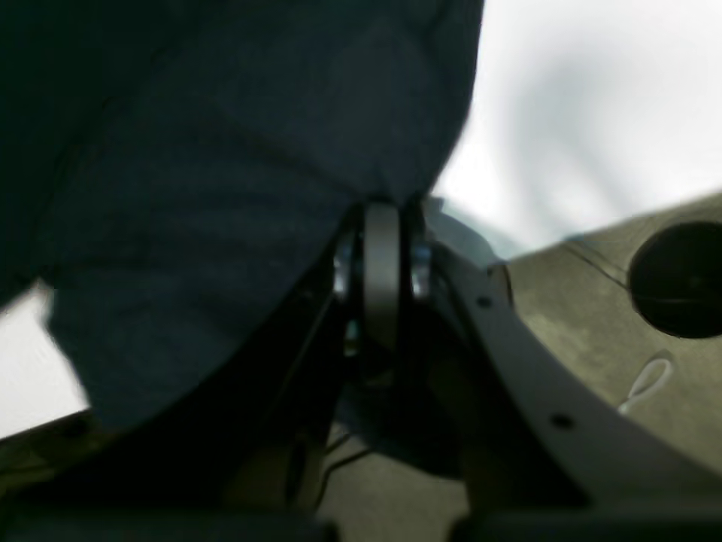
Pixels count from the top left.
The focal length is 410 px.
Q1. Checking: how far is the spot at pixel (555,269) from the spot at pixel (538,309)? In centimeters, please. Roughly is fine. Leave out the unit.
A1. 9

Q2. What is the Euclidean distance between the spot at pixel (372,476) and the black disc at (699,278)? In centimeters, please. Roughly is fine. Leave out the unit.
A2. 92

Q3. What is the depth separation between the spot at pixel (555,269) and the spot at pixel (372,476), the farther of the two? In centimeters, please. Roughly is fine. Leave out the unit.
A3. 35

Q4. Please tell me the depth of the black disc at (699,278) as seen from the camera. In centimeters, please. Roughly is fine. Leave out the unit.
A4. 68

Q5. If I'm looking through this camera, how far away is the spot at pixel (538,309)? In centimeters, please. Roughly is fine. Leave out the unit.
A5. 83

